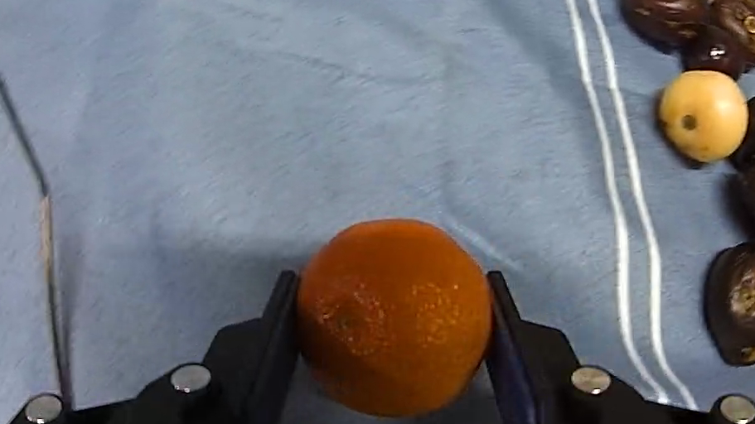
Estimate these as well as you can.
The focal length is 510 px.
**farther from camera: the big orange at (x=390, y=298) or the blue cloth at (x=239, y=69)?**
The blue cloth.

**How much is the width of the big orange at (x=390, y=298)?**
4.0 centimeters.

